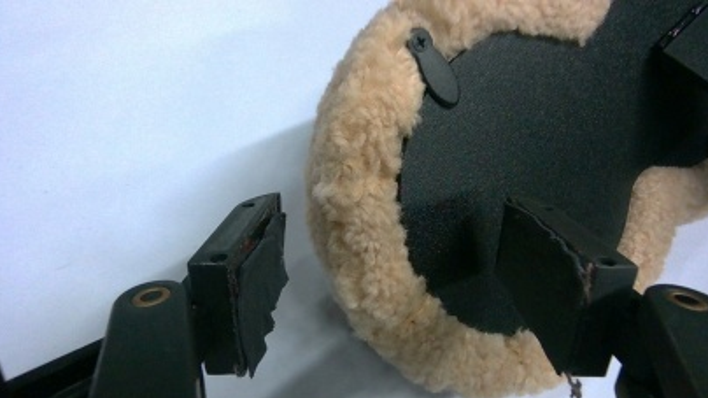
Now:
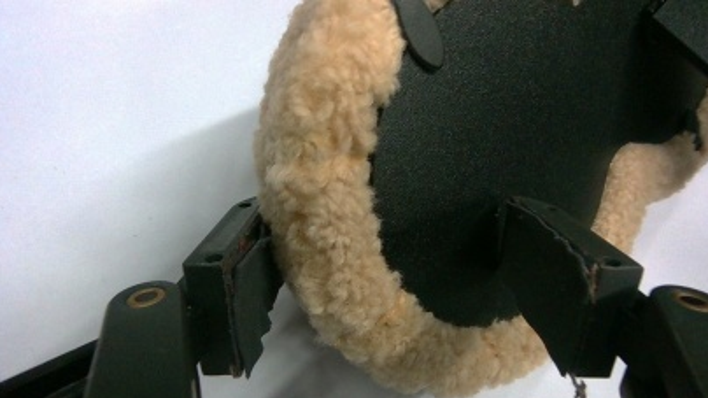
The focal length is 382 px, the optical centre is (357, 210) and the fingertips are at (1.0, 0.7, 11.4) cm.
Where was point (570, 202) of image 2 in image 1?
[592, 221]
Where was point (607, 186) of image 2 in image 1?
[631, 207]
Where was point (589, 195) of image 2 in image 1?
[612, 215]
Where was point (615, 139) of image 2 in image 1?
[637, 162]
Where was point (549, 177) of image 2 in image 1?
[567, 198]
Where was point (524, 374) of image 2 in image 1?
[552, 386]
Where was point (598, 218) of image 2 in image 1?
[624, 237]
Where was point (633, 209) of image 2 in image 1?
[660, 229]
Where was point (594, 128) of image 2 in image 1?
[613, 153]
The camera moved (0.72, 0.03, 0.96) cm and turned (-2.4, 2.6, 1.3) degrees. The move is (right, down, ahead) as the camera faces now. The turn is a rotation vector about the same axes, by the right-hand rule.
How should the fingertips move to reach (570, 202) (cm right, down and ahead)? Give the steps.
Same point in image 1: (592, 221)
Lens distortion: small
Corrected for the turn = (592, 221) rotated by (2.4, -2.6, -1.3) degrees = (569, 200)
Shift in y = 200 - 202 = -2 px, too small to triangulate
Estimated depth ~ 12.2 cm
Right of the camera = (x - centre x) * depth / focal length = (570 - 357) * 12.2 / 382 = 6.8 cm
Down from the camera = (y - centre y) * depth / focal length = (202 - 210) * 12.2 / 382 = -0.3 cm
From the fingertips = (right, down, depth) - fingertips = (6.8, -0.3, 12.2) - (1.0, 0.7, 11.4) = (5.8, -1.0, 0.8) cm
If I closed now, would that point be between the fingertips? no
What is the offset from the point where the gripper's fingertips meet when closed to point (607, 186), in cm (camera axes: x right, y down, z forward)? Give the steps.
Same point in image 1: (631, 207)
Lens distortion: small
Corrected for the turn = (631, 207) rotated by (2.4, -2.6, -1.3) degrees = (606, 185)
Shift in x = 606 - 607 = -1 px, too small to triangulate
Estimated depth ~ 13.3 cm
Right of the camera = (x - centre x) * depth / focal length = (607 - 357) * 13.3 / 382 = 8.7 cm
Down from the camera = (y - centre y) * depth / focal length = (186 - 210) * 13.3 / 382 = -0.8 cm
From the fingertips = (right, down, depth) - fingertips = (8.7, -0.8, 13.3) - (1.0, 0.7, 11.4) = (7.7, -1.5, 1.9) cm
If I closed now, would that point be between the fingertips? no
